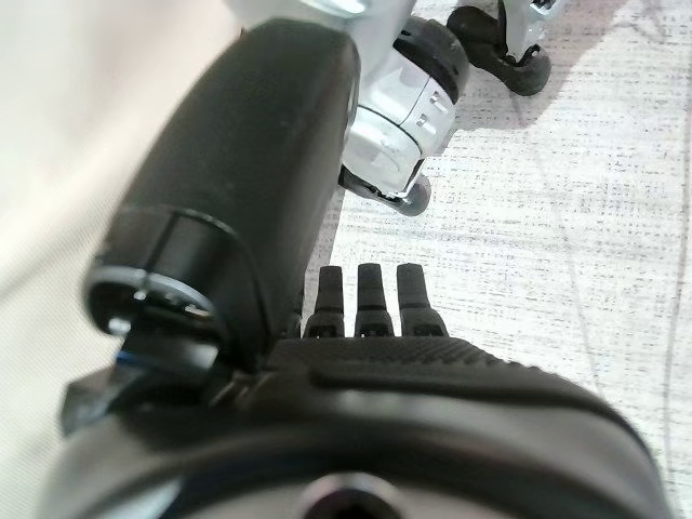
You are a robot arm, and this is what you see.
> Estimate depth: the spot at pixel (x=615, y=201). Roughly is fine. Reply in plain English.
The spot at pixel (x=615, y=201) sits about 49 centimeters away.
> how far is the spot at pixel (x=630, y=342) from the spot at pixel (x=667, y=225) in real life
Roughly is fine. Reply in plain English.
Roughly 18 centimeters in a straight line.
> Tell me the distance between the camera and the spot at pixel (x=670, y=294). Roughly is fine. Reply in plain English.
About 46 centimeters.
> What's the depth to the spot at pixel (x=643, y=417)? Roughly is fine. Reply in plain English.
Somewhere near 47 centimeters.
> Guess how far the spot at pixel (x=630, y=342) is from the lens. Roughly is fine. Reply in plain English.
The spot at pixel (x=630, y=342) sits about 48 centimeters away.
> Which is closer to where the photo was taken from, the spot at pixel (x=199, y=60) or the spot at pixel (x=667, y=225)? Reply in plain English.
That's the spot at pixel (x=199, y=60).
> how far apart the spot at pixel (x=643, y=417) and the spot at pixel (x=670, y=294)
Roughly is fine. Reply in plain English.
Approximately 18 centimeters.
